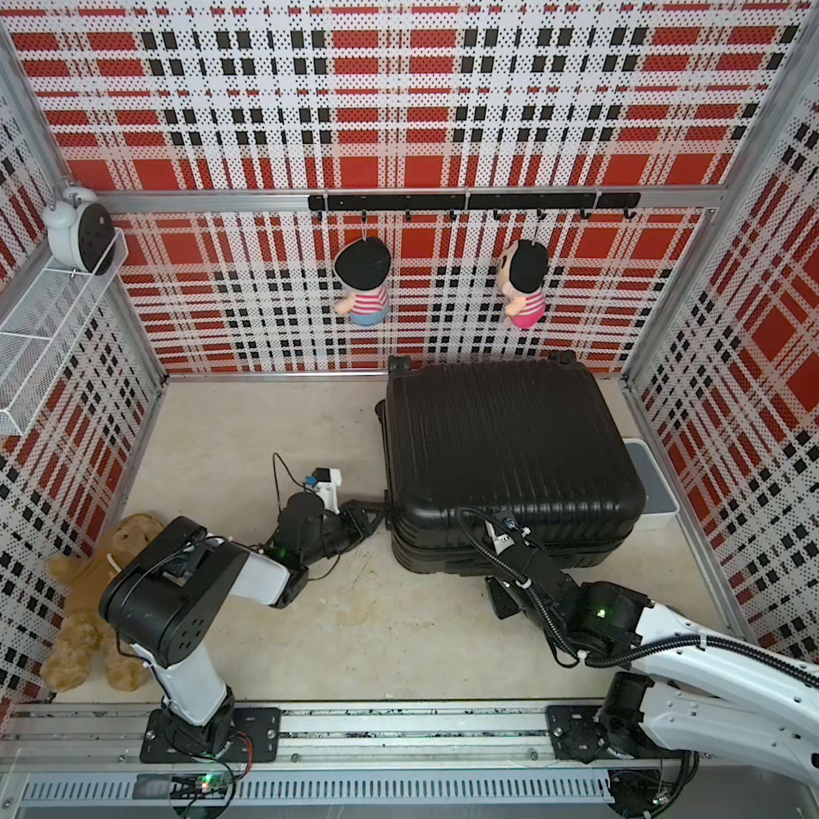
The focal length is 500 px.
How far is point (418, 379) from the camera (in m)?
0.929
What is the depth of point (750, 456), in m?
0.898
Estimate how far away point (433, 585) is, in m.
0.904
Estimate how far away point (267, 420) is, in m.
1.161
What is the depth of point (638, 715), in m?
0.631
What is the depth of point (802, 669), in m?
0.460
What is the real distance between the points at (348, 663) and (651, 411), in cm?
91.6
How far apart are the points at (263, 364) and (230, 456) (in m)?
0.290
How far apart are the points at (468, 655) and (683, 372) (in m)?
0.761
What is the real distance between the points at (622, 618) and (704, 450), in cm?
63.6
